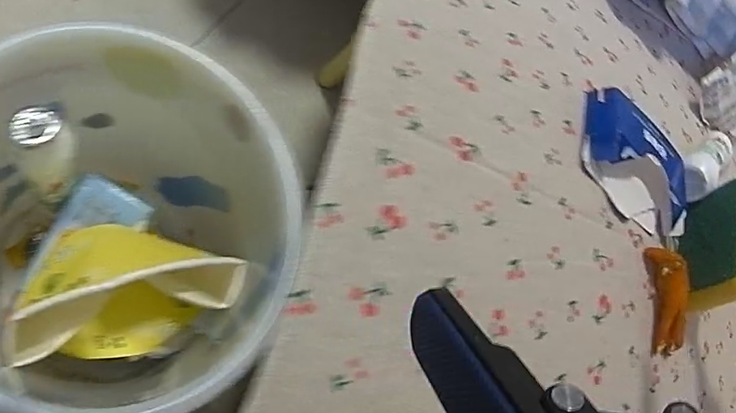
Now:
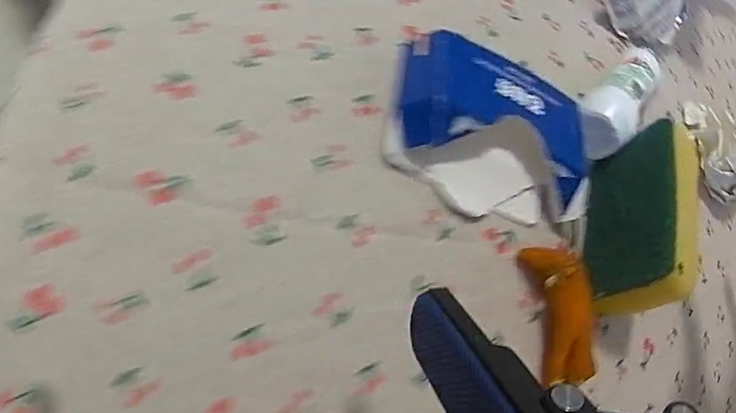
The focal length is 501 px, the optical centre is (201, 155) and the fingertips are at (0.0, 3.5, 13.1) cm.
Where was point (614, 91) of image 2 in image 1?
[705, 156]
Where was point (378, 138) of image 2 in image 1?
[576, 150]
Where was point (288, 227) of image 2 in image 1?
[533, 196]
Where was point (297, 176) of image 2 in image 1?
[536, 163]
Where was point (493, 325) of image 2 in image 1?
[630, 298]
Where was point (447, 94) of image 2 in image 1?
[623, 130]
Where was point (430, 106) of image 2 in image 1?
[613, 136]
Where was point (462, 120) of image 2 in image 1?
[628, 149]
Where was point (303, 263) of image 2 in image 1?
[541, 223]
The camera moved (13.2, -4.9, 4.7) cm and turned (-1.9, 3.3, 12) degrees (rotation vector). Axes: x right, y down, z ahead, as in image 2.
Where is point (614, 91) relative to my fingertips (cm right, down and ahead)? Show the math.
Same point in image 1: (705, 156)
Lens distortion: too large to triangulate
Depth ~ 19.4 cm
Right of the camera ~ 21.6 cm
Down from the camera ~ -3.3 cm
Offset = (right, down, depth) - fingertips = (21.6, -3.3, 19.4) - (0.0, 3.5, 13.1) = (21.6, -6.8, 6.3) cm
Between the fingers? no
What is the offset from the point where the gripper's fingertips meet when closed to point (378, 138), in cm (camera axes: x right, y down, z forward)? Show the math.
Same point in image 1: (576, 150)
Lens distortion: too large to triangulate
Depth ~ 20.8 cm
Right of the camera ~ 7.7 cm
Down from the camera ~ -0.7 cm
Offset = (right, down, depth) - fingertips = (7.7, -0.7, 20.8) - (0.0, 3.5, 13.1) = (7.7, -4.2, 7.7) cm
Between the fingers? no
